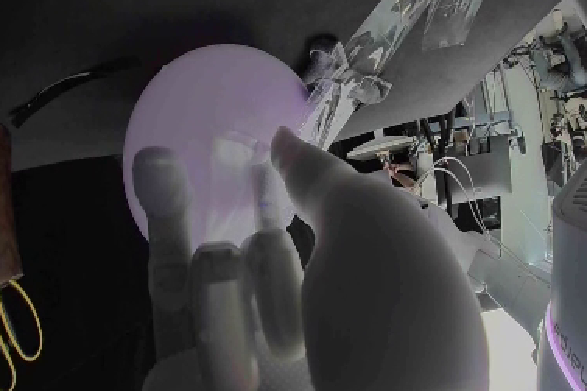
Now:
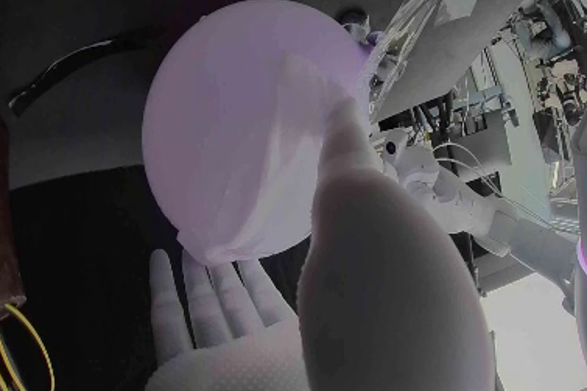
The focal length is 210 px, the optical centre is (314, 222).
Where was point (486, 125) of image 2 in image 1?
[490, 148]
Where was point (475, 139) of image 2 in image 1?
[477, 160]
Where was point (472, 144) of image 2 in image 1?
[473, 164]
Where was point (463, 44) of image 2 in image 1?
[459, 70]
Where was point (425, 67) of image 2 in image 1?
[418, 88]
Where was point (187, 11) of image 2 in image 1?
[152, 48]
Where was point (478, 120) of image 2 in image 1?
[483, 142]
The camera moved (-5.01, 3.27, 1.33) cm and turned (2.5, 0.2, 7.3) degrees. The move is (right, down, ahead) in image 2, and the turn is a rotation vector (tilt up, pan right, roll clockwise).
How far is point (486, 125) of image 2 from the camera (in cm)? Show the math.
Same point in image 1: (490, 148)
Lens distortion: too large to triangulate
Estimated depth ≈ 105.0 cm
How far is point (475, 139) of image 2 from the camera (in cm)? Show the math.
Same point in image 1: (477, 160)
Lens distortion: too large to triangulate
Estimated depth ≈ 109.7 cm
